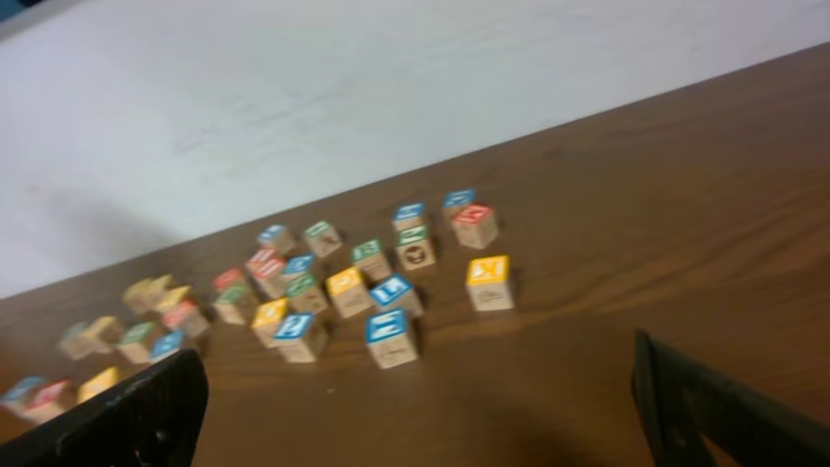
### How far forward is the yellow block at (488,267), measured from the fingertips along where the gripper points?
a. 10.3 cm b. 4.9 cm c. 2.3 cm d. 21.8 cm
d

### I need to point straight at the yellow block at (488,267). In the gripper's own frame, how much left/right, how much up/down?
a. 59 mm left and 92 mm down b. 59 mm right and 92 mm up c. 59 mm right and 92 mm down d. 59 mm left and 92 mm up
c

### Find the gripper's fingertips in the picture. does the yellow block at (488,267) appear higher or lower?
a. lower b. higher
b

